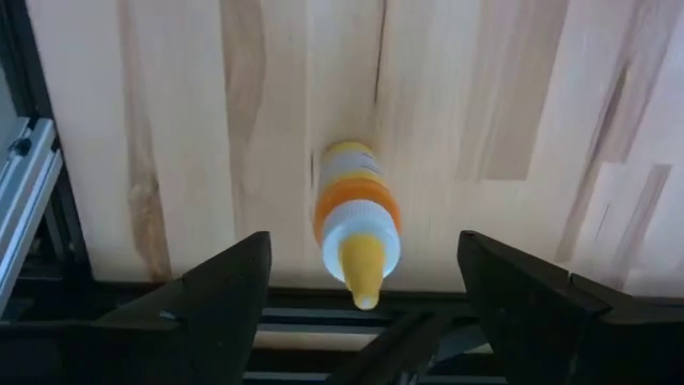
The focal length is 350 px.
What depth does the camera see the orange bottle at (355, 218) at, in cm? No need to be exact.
12 centimetres.

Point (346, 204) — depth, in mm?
130 millimetres.

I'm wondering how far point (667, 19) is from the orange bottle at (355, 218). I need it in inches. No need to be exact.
8 inches.

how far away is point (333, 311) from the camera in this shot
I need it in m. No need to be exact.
0.22 metres.

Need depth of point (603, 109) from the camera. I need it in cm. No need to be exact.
19 centimetres.

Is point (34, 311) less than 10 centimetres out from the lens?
No.

